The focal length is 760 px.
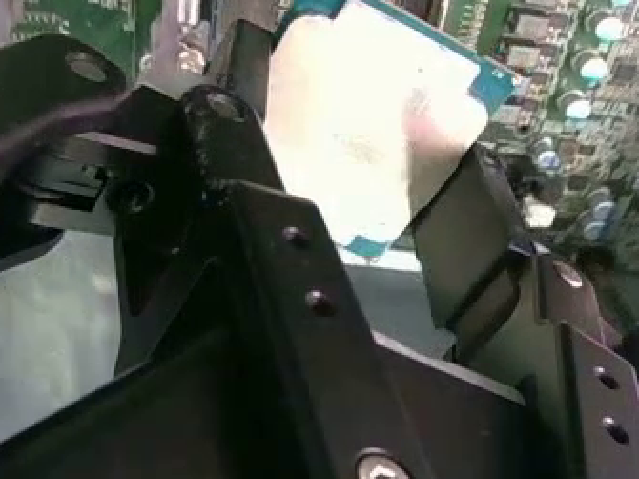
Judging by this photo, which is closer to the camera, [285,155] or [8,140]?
[8,140]

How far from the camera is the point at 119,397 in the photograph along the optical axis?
0.068 metres

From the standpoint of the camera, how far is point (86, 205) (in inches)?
4.35

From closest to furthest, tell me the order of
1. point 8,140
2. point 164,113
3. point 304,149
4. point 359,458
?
point 359,458
point 8,140
point 164,113
point 304,149

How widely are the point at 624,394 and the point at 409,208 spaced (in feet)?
0.222

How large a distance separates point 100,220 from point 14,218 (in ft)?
0.041

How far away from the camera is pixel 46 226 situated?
0.339 ft

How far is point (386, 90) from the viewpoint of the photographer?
137mm

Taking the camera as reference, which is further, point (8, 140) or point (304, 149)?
point (304, 149)

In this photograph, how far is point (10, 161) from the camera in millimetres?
87

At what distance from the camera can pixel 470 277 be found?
5.36 inches

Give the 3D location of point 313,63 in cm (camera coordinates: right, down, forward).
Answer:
(-0.1, -3.2, 13.3)

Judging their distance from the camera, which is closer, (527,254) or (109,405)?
(109,405)

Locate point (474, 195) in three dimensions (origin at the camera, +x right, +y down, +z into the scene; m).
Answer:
(0.029, -0.008, 0.143)

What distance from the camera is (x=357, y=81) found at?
0.136m

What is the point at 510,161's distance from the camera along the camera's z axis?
26.4cm

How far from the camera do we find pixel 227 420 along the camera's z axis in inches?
2.81

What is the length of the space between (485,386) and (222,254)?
3.6 cm

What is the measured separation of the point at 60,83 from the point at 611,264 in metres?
0.251

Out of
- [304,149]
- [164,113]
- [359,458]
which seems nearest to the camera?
[359,458]

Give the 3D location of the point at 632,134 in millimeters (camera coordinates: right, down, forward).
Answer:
(109, -37, 262)

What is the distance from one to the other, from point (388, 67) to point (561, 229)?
0.174 metres
